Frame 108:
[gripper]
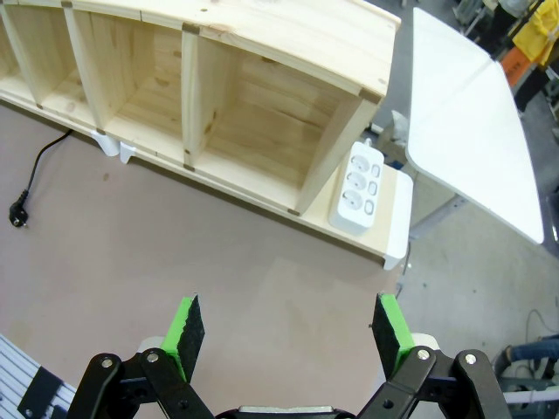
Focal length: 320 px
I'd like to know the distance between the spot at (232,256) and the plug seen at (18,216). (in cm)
40.7
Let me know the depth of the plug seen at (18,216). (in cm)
42.8
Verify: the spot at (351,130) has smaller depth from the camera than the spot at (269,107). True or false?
true
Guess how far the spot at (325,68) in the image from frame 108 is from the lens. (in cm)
27.4
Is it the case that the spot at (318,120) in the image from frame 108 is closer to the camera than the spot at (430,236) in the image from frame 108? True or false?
true
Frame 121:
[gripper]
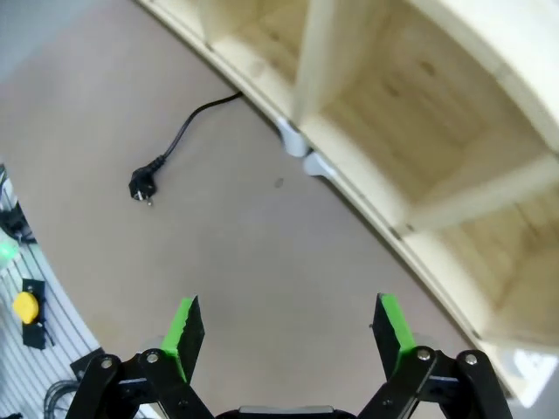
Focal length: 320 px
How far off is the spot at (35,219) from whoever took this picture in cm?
40.6
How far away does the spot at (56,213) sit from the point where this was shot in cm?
41.2
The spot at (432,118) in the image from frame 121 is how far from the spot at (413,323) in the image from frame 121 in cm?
29.9
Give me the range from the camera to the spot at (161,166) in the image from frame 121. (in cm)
42.6
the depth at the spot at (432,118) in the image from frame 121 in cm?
40.4
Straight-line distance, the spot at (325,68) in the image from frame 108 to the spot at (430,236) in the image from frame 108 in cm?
175.8
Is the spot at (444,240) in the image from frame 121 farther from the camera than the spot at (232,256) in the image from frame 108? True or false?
false
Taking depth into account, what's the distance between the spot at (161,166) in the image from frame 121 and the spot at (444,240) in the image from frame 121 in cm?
40.1
